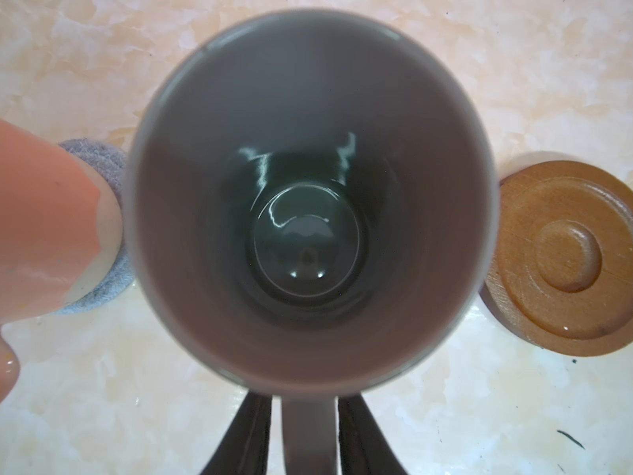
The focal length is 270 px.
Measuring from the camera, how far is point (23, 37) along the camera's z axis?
180mm

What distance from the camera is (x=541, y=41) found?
19.0 centimetres

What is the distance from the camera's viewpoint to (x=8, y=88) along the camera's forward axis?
0.176m

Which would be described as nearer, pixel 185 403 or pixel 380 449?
pixel 380 449

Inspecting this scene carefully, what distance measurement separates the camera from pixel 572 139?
18.4 cm

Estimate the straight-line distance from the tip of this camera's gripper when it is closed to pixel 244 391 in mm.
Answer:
86

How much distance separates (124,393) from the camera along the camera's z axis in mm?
158

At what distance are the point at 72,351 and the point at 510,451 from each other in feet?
0.888

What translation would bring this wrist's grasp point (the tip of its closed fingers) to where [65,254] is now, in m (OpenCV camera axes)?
(-0.109, -0.042, 0.018)

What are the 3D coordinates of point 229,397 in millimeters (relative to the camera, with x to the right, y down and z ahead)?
(-54, 91, 160)

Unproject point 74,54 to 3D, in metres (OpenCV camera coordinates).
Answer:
(-0.174, -0.124, 0.180)

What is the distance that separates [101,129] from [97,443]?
0.188 metres

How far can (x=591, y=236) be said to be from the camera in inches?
6.73

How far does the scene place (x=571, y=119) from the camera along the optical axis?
185mm

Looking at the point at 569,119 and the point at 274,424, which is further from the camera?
the point at 569,119

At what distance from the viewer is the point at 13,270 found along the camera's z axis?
0.311 ft

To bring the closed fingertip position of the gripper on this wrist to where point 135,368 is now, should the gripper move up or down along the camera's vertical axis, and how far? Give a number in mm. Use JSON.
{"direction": "down", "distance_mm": 27}

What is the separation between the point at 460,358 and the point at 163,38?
0.930ft

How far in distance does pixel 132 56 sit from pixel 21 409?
0.227 metres

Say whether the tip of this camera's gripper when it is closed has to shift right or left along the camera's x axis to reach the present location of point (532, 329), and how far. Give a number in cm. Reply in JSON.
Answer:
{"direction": "right", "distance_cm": 12.9}

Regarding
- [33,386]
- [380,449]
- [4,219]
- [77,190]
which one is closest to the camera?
[380,449]

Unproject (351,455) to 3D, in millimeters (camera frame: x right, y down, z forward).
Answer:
(8, 49, 65)

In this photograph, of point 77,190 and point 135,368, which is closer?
point 77,190

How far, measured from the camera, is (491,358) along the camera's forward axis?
16.8cm

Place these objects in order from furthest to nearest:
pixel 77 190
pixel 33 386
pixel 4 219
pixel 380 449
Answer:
pixel 33 386, pixel 77 190, pixel 4 219, pixel 380 449

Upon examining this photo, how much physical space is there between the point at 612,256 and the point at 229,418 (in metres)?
0.248
